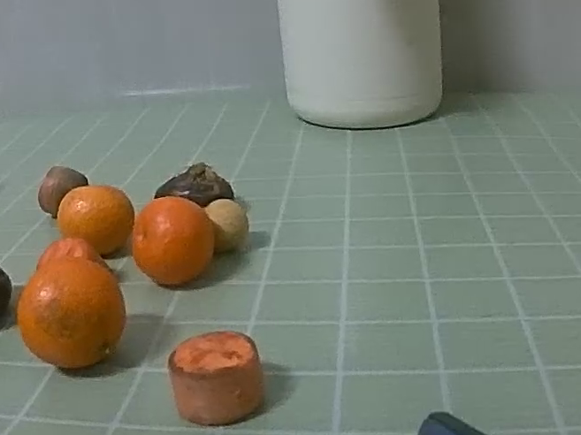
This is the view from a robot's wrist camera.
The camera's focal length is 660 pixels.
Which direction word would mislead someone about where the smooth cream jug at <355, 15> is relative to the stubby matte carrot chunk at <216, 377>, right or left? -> left
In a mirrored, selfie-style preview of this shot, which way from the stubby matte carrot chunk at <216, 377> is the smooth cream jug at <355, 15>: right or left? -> left
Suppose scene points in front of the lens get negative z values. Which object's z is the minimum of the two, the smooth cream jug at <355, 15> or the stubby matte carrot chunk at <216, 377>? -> the smooth cream jug
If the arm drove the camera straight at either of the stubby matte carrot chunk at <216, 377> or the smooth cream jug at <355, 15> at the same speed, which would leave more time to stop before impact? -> the smooth cream jug
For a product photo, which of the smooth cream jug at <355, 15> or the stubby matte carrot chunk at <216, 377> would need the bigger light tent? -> the smooth cream jug
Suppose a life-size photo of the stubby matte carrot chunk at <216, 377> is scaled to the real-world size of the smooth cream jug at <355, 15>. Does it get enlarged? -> yes
